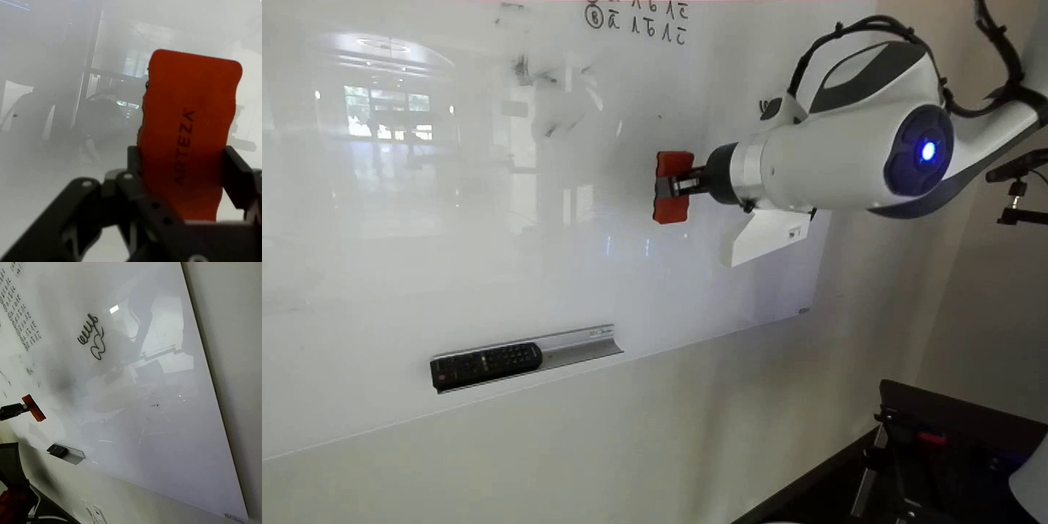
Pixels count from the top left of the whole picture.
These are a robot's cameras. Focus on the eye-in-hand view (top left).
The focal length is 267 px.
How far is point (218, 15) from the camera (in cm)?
30.3
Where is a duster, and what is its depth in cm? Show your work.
Location: (190, 135)
Opposite edges: (140, 128), (226, 143)
Size in pixels = sqrt((226 - 140)^2 + (143 - 128)^2) = 87 px
Real size ≈ 5.1 cm
Depth = focal length * real size / size in pixels = 267 * 5.1 / 87 = 15.7 cm
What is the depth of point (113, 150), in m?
0.308
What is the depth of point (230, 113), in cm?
15.6
